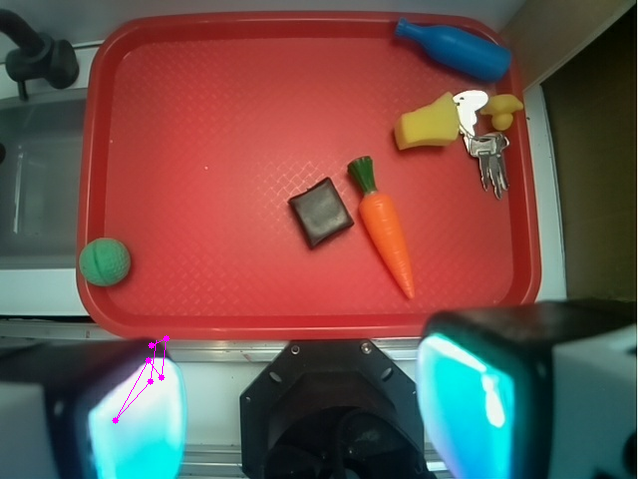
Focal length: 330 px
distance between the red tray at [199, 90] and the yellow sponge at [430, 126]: 216 millimeters
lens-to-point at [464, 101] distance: 302 millimeters
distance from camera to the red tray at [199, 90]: 309 millimeters
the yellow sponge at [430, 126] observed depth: 285 millimeters
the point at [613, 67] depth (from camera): 234 millimeters
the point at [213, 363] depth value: 294 millimeters
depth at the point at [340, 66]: 314 millimeters
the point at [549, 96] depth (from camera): 311 millimeters
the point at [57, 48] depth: 288 millimeters
